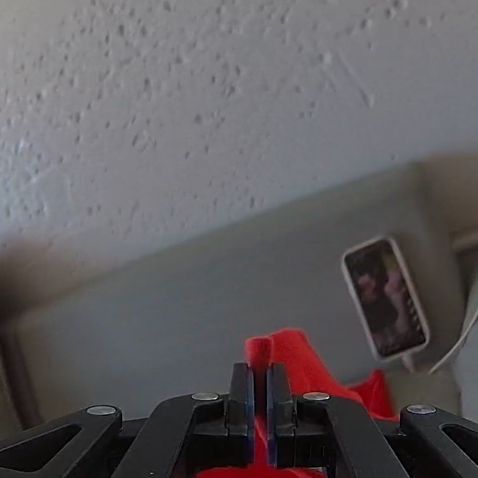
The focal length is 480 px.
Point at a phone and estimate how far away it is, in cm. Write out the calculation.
Location: (374, 266)
Edges: (364, 242), (407, 353)
Size in pixels = sqrt((407 - 364)**2 + (353 - 242)**2) = 119 px
Physical size ~ 16.0 cm
Depth = focal length * physical size / size in pixels = 480 * 16.0 / 119 = 64.5 cm
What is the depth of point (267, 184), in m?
0.783
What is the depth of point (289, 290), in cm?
69.4
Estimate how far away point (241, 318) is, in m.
0.726
